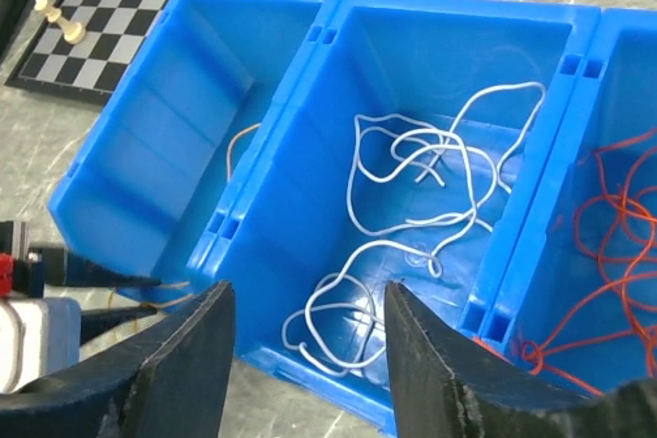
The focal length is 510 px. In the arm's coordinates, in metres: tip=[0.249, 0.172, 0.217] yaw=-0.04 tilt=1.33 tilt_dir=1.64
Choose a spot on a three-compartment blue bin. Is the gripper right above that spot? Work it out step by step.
Three-compartment blue bin: pixel (164, 146)
Going straight down, the gripper lands at: (451, 385)
Error right in the image ≈ -0.204 m
Error up in the image ≈ 0.190 m
Image right, in the arm's axes = (cos(yaw), sin(yaw)) = (cos(-0.04), sin(-0.04)) = (0.999, -0.040)
Image up, in the arm's axes = (-sin(yaw), cos(yaw)) = (0.040, 0.999)
Move = error right · image right + error up · image up = -0.204 · (0.999, -0.040) + 0.190 · (0.040, 0.999) = (-0.196, 0.198) m
Target = tip + move = (0.249, 0.172) + (-0.196, 0.198) = (0.053, 0.370) m
Length of the move = √((-0.196)² + 0.198²) = 0.279 m
Lined up (within 0.02 m)? 0.279 ≥ 0.02, so no
